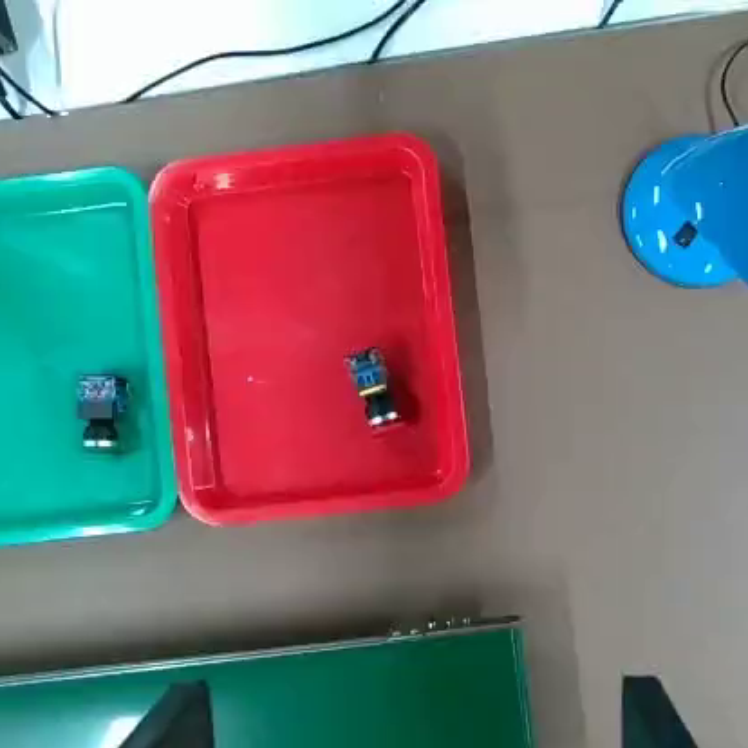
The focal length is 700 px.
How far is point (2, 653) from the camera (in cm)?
66.1
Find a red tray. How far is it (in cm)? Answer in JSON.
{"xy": [304, 253], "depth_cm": 65.2}
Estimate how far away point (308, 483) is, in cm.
65.1
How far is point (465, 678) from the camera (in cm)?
58.0
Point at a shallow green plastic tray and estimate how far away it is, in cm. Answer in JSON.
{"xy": [18, 279], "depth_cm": 66.1}
